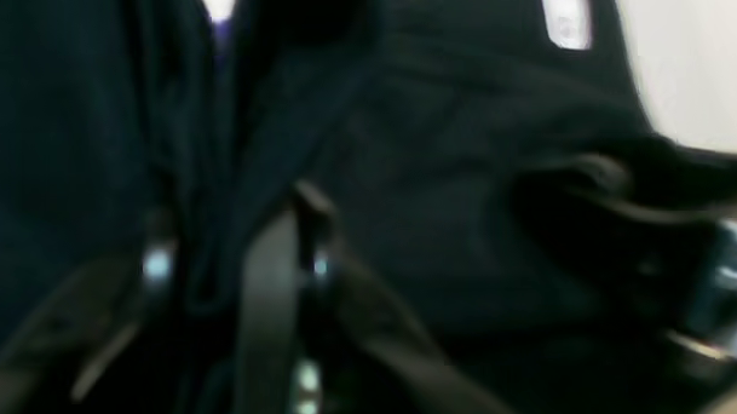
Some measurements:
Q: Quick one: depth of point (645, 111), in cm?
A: 35.0 centimetres
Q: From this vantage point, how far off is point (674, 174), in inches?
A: 10.7 inches
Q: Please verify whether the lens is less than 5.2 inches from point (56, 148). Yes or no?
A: No
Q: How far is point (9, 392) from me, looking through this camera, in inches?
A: 2.6 inches
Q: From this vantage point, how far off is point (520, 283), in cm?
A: 24.5 centimetres
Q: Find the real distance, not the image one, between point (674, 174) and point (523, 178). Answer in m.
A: 0.056 metres
